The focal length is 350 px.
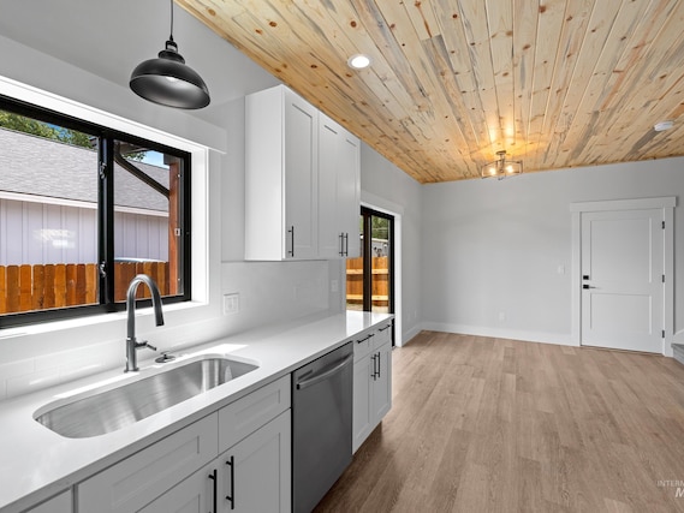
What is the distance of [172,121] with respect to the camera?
183 cm

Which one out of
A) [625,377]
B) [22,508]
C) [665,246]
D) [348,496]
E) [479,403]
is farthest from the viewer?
[665,246]

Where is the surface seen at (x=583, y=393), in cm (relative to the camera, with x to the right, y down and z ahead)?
(238, 135, 351)

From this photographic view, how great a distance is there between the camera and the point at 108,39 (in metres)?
1.58

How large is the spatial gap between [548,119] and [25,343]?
13.7 feet

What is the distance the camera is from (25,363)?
4.23 ft

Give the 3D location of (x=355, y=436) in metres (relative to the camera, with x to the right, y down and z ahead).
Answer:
(0.08, 1.15, 2.25)

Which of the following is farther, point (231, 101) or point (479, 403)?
point (479, 403)

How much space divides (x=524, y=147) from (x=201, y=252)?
13.1ft

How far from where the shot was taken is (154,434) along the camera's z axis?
1.01m

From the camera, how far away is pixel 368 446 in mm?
2535

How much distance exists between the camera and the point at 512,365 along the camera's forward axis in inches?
171

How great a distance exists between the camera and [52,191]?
1502 millimetres

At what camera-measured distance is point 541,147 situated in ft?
14.1

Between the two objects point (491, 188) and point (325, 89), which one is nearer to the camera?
point (325, 89)

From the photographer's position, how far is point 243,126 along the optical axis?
2.32m

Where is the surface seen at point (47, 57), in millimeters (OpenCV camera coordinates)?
(-1135, -769, 1357)

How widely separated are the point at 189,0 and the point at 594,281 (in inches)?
228

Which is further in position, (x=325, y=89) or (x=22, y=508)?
(x=325, y=89)

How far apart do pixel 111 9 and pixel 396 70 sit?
1714 millimetres

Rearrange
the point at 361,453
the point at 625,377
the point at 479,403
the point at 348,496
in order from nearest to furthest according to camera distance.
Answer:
the point at 348,496 < the point at 361,453 < the point at 479,403 < the point at 625,377

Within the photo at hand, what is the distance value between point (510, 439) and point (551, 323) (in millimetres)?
3352

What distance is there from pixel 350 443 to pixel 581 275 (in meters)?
4.67
